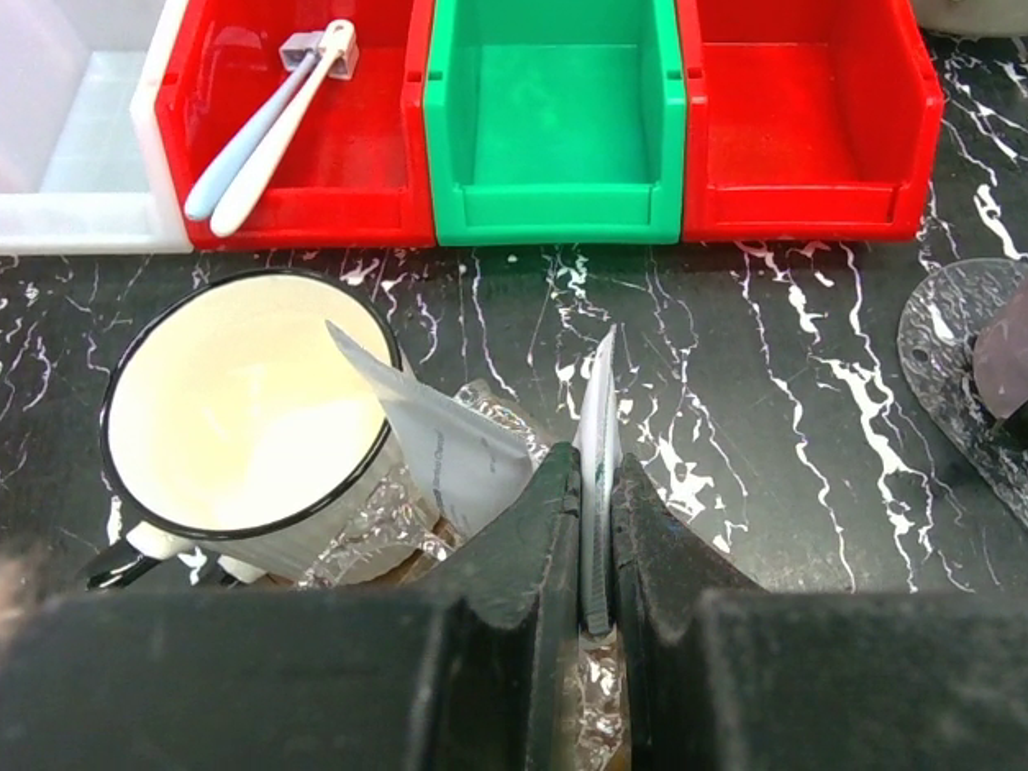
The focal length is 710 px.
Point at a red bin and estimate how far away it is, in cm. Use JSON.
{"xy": [817, 102], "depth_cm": 42.7}
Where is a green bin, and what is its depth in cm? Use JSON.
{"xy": [556, 105], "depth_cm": 42.3}
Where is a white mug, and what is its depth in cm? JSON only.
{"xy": [246, 451], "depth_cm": 20.8}
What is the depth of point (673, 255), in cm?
38.1
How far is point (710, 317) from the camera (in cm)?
36.5
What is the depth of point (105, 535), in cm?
31.2
